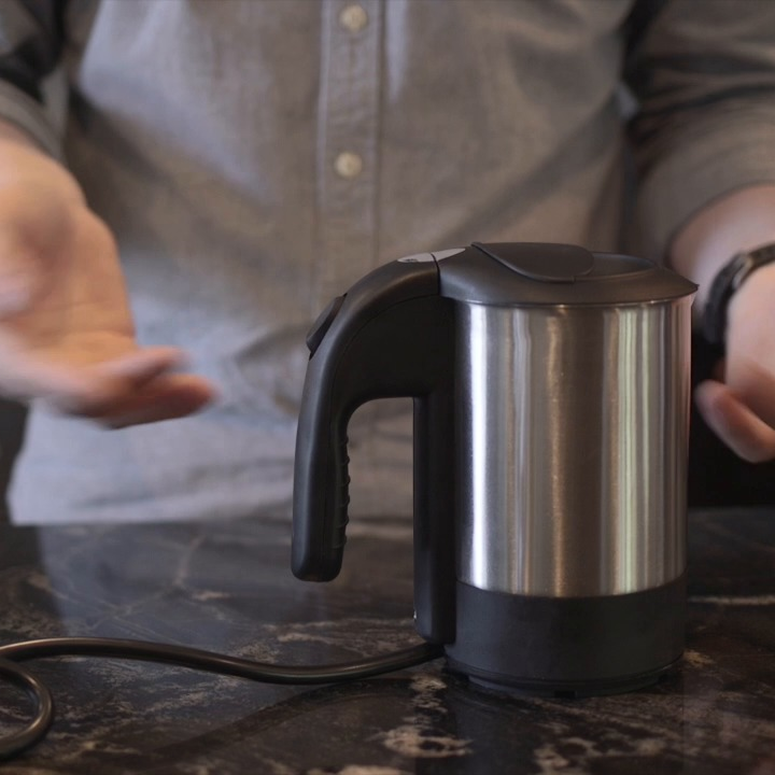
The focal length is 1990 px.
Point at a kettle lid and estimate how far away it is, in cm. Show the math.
Pixel: (553, 276)
Endpoints: (440, 270), (694, 284)
Span in the image = sqrt((694 - 440)^2 + (284 - 270)^2) = 254 px
True span: about 9.2 cm
Distance from the camera = focal length * true span / span in the image = 1990 * 9.2 / 254 = 72.1 cm
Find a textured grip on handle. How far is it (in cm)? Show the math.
Pixel: (357, 374)
Endpoints: (294, 573), (419, 261)
Span in the image = sqrt((419 - 294)^2 + (573 - 261)^2) = 336 px
True span: about 12.3 cm
Distance from the camera = focal length * true span / span in the image = 1990 * 12.3 / 336 = 72.8 cm
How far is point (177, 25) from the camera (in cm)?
103.9
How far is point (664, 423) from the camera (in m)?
0.74
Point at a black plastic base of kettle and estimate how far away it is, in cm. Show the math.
Pixel: (567, 638)
Endpoints: (446, 650), (686, 631)
Span in the image = sqrt((686 - 446)^2 + (650 - 631)^2) = 241 px
True span: about 8.9 cm
Distance from the camera = focal length * true span / span in the image = 1990 * 8.9 / 241 = 73.5 cm
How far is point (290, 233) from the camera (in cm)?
107.1
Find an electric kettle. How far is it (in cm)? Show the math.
Pixel: (519, 454)
Endpoints: (445, 251), (606, 690)
Span in the image = sqrt((606 - 445)^2 + (690 - 251)^2) = 468 px
True span: about 17.1 cm
Distance from the camera = focal length * true span / span in the image = 1990 * 17.1 / 468 = 72.7 cm
